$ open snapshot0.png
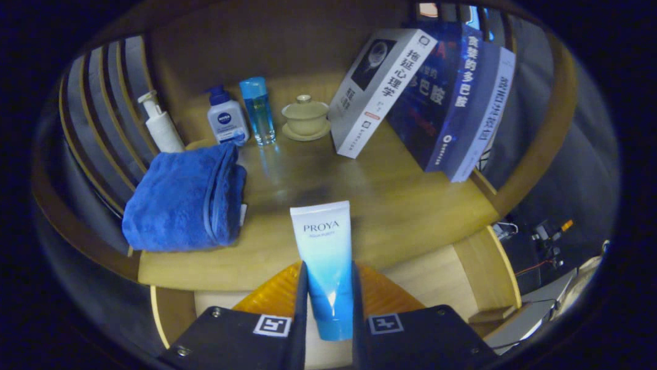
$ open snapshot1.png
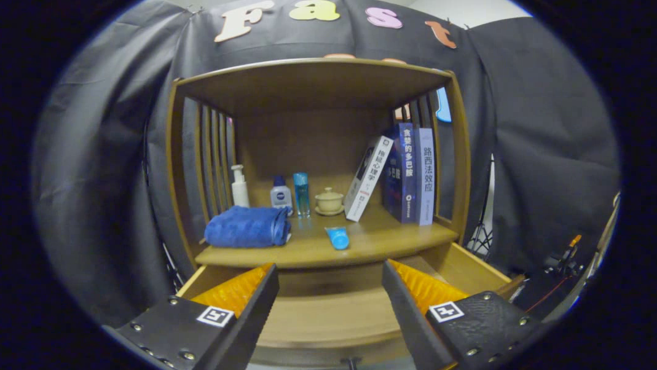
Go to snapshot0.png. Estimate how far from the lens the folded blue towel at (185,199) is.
Approx. 181 millimetres.

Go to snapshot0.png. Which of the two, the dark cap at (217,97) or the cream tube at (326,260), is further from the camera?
The dark cap.

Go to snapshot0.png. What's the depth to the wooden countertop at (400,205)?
Approx. 245 millimetres.

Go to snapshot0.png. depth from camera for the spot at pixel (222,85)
Approx. 262 millimetres.

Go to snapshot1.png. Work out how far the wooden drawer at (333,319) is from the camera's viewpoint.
Approx. 290 millimetres.

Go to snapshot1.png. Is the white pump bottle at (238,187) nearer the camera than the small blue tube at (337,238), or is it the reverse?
The small blue tube.

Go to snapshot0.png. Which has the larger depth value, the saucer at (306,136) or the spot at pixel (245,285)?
The saucer at (306,136).

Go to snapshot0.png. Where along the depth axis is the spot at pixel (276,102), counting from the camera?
Approx. 367 millimetres.

